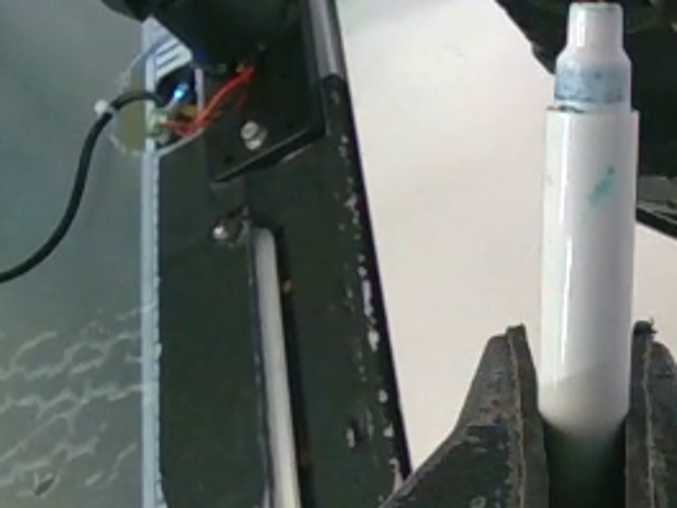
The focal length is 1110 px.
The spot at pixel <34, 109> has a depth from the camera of 76.8 cm.
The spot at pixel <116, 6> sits 60.1 cm from the camera.
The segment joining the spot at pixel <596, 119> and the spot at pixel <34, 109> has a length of 70.5 cm.
